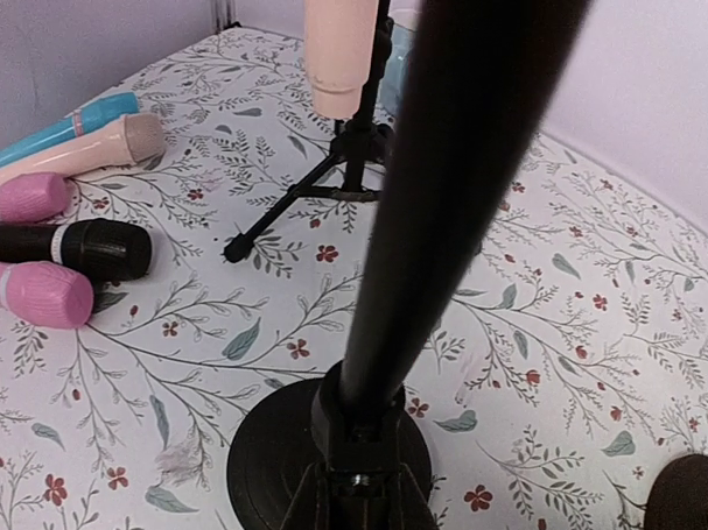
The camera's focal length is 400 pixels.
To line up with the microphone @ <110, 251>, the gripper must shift left.
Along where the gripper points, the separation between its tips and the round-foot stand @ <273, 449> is 74 mm.
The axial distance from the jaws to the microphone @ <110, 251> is 153 mm.
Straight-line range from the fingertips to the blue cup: 419 mm.
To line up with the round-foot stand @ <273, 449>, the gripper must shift left.
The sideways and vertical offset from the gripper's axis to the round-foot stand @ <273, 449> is 43 mm left and 76 mm down.
